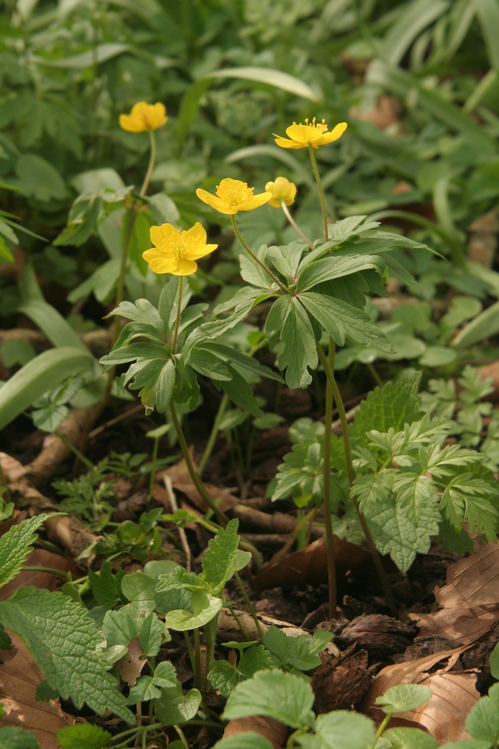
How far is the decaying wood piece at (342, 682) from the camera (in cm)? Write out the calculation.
Endpoints: (330, 642), (330, 711)
True size ≈ 2.3 cm
Apparent size = 711 - 642 = 69 px
Focal length ≈ 2320 px
Depth = focal length * true size / apparent size = 2320 * 2.3 / 69 = 77.3 cm
